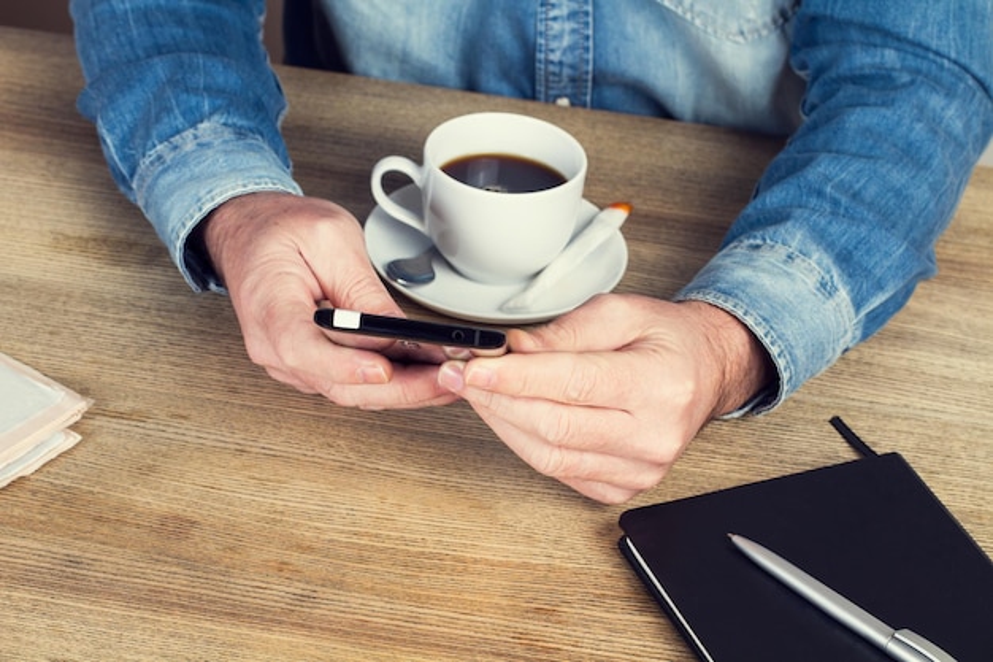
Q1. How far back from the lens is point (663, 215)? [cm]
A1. 103.4 cm, roughly.

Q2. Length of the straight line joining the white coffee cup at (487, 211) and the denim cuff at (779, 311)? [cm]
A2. About 17.0 cm apart.

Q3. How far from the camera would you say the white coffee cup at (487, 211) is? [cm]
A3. It's about 89.6 cm away.

